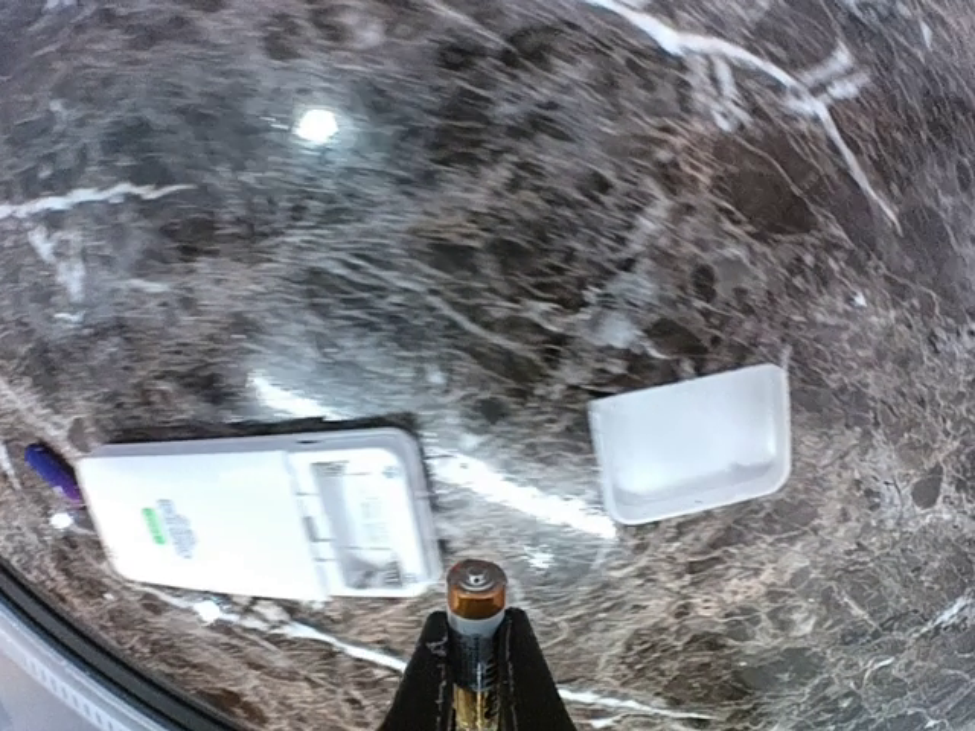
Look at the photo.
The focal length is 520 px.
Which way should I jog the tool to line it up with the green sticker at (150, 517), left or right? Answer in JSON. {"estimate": "left"}
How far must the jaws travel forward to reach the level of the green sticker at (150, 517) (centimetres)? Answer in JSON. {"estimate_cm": 5.6}
